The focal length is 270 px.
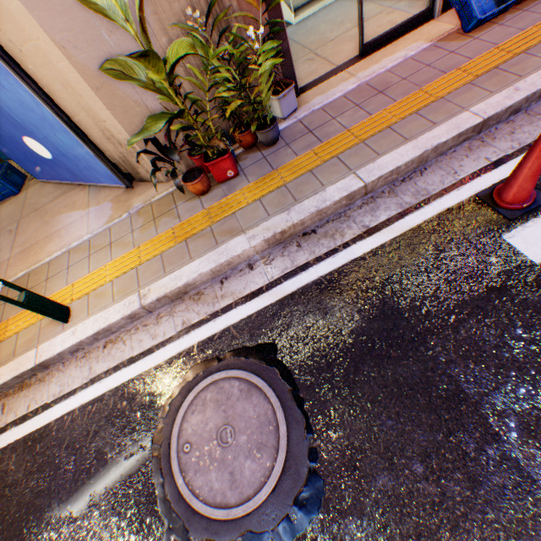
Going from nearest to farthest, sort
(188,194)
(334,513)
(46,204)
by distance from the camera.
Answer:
(334,513) → (188,194) → (46,204)

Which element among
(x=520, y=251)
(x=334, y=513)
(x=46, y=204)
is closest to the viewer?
(x=334, y=513)

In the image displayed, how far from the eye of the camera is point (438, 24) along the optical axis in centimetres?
393

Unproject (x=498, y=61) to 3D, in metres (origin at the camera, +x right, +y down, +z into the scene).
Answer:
(2.66, -2.45, 3.16)

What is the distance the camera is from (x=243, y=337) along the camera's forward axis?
2.64 metres

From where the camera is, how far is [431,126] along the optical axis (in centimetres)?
298

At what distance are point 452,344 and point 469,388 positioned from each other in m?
0.31

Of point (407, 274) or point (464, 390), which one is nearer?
point (464, 390)

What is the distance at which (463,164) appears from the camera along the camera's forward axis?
284 centimetres

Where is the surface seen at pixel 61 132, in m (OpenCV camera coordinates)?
(-2.69, -1.78, 3.48)

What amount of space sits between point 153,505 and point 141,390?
3.09ft

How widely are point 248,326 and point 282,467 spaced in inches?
46.3

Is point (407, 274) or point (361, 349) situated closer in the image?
point (361, 349)

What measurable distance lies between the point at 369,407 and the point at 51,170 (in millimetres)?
5861

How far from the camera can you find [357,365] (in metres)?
2.21

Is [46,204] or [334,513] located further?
[46,204]

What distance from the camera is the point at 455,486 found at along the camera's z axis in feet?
5.57

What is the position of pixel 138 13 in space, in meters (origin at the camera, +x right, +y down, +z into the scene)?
(-1.19, -2.32, 2.43)

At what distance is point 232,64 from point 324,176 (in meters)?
1.76

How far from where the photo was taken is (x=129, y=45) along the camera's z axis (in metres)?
2.79

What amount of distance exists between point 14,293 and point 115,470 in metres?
3.04

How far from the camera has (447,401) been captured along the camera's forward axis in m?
1.92

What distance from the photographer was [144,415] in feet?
8.41
